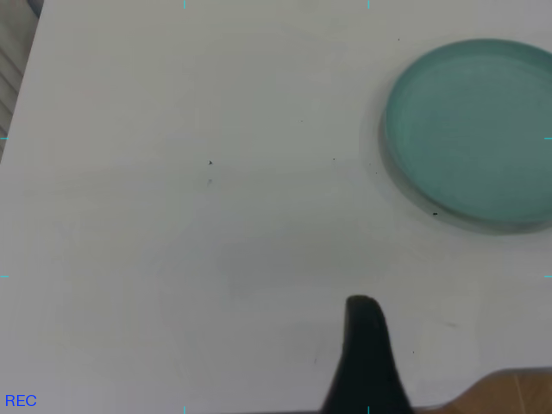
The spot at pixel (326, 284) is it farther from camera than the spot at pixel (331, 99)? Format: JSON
{"value": false}
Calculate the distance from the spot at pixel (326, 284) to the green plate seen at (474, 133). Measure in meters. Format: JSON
{"value_m": 0.20}
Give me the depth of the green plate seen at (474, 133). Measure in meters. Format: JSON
{"value_m": 0.50}
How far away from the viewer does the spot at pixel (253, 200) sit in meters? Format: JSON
{"value_m": 0.49}
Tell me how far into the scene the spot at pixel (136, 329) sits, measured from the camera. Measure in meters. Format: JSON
{"value_m": 0.44}
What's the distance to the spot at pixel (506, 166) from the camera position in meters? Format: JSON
{"value_m": 0.48}
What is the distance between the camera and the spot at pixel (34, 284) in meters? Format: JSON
{"value_m": 0.46}
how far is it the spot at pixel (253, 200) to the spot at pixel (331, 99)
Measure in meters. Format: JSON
{"value_m": 0.14}
